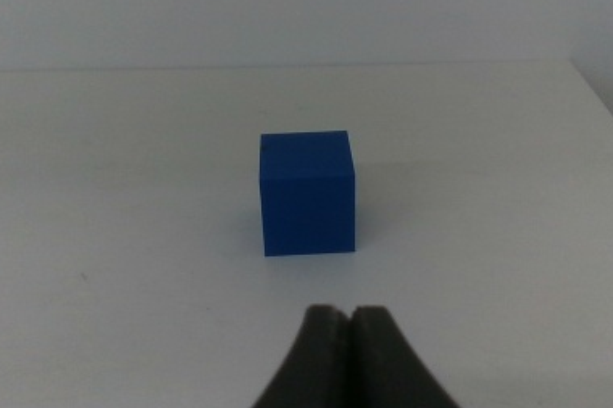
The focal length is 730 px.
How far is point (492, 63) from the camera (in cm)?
64.3
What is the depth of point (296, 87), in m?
0.613
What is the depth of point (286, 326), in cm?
35.5
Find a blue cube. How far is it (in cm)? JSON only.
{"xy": [307, 191], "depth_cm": 38.2}
